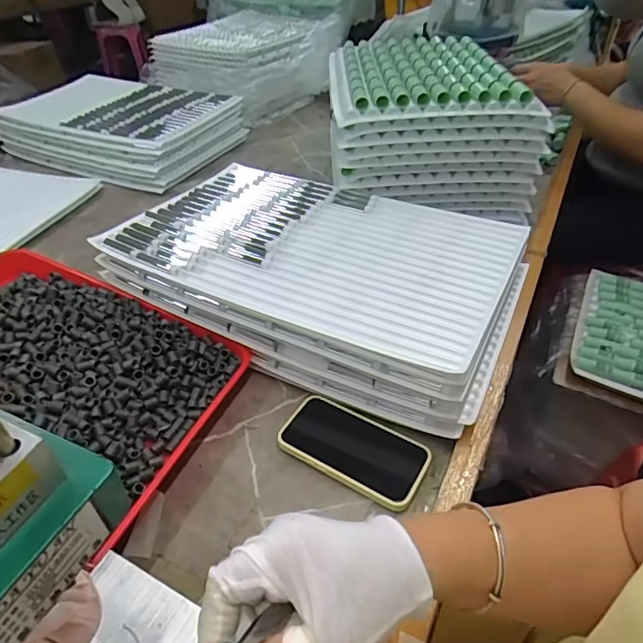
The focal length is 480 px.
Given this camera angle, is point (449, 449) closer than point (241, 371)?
Yes

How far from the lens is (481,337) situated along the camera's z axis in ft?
1.638

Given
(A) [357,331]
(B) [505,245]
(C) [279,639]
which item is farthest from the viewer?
(B) [505,245]

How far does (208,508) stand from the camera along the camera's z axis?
469 mm

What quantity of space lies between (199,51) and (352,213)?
82.5 cm

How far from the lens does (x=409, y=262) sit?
0.614 m

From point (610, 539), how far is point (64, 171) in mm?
1180

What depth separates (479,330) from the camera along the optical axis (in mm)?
506

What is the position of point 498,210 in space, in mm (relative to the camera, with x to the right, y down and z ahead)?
(296, -186, 811)

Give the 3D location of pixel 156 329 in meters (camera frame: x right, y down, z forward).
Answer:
(-0.199, 0.010, 0.582)

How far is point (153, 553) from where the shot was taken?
441 mm

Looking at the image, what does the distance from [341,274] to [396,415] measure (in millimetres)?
183

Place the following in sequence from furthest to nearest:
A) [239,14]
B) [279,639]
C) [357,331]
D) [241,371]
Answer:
[239,14]
[241,371]
[357,331]
[279,639]

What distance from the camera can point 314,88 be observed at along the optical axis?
4.501 feet

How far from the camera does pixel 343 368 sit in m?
0.522

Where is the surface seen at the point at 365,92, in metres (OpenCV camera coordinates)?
(0.067, -0.346, 0.730)

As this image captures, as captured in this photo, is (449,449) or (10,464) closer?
(10,464)

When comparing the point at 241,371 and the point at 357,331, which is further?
the point at 241,371

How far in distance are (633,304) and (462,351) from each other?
64.6 cm

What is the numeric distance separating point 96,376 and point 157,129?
664 millimetres

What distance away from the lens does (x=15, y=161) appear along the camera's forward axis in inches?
44.98

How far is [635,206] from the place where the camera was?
0.997m

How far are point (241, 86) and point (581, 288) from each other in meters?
0.944
